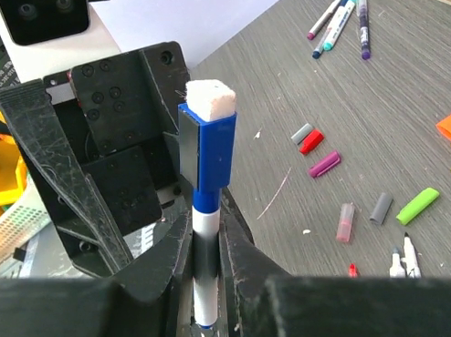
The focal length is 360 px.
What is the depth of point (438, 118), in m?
0.370
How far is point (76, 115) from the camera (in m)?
0.188
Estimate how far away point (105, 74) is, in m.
0.187
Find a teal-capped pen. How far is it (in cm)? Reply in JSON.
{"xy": [330, 41], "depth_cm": 53.1}
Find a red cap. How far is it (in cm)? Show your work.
Location: (314, 137)
Opposite edges: (300, 152), (320, 132)
Apparent span = √((320 − 300)² + (152 − 132)²) = 28 px
Actual span ≈ 3.5 cm
Depth = focal length × actual span ÷ apparent span = 360 × 3.5 ÷ 28 = 45.0 cm
